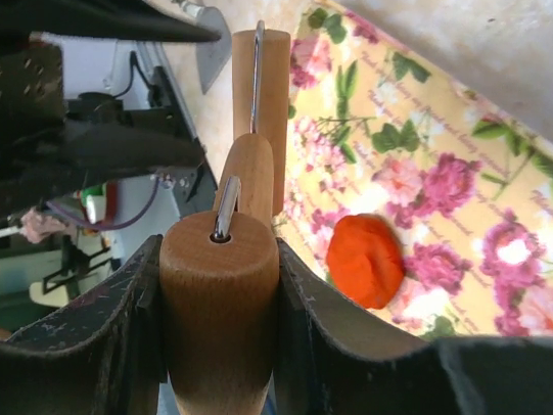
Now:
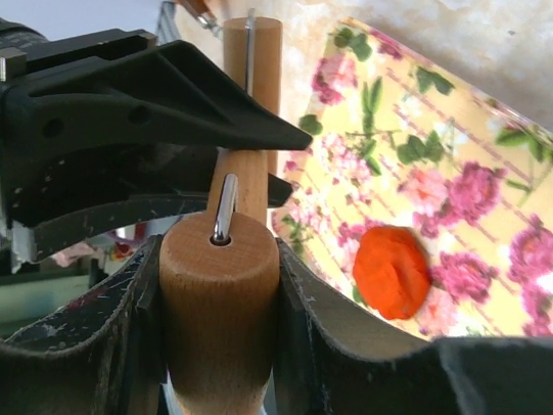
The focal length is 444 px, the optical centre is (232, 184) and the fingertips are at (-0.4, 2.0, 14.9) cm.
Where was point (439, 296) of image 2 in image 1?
[412, 287]
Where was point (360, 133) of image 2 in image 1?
[334, 119]
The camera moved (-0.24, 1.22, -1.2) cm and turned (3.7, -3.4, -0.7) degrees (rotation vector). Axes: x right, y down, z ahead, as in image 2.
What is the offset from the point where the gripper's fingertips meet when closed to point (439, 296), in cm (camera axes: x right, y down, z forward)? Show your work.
In image 1: (412, 287)
Lens distortion: small
With the camera's turn undone = (412, 287) rotated by (-3.7, 3.4, 0.7) degrees = (446, 323)
Parallax in y = 323 - 296 = 27 px
Pixels from centre = 323 - 184 = 139 px
Depth = (focal length · move down - pixels from centre · move ahead) / parallax = (444 · 1.22 - 139 · (-1.2)) / 27 = (541.68 - (-166.8)) / 27 = 708.48 / 27 = 26.2 cm
Right of the camera ≈ 12.4 cm
Down from the camera ≈ 6.8 cm
From the fingertips = (right, down, depth) - fingertips = (12.4, 6.8, 26.2) - (-0.4, 2.0, 14.9) = (12.8, 4.8, 11.3) cm
If I closed now, would that point be between the fingertips? no
